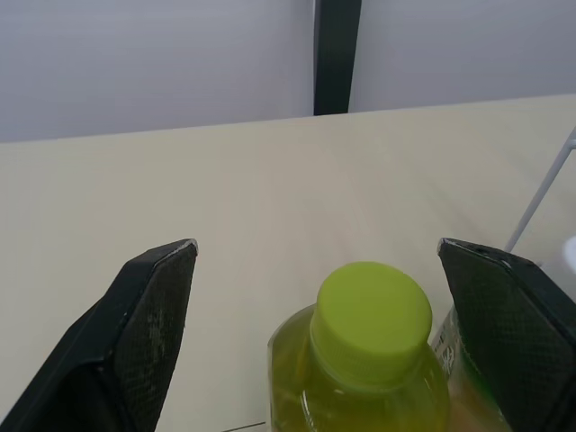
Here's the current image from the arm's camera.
**For a two-finger grasp, how wide is the lime cap at pixel <371, 324>? (in cm) A rough figure will do.**
3cm

